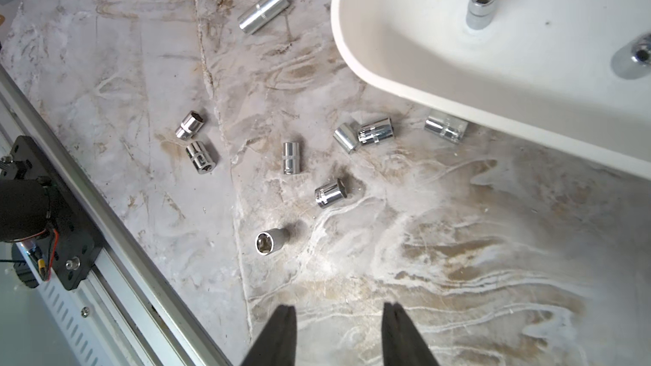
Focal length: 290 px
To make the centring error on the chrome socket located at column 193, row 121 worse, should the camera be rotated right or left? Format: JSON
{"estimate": "right"}

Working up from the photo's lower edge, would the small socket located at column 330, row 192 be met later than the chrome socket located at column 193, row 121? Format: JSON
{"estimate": "no"}

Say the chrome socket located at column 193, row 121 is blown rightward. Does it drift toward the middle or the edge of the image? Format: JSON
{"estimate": "the middle"}

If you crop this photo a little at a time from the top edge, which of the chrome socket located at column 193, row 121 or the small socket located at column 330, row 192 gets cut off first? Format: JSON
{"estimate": "the chrome socket"}

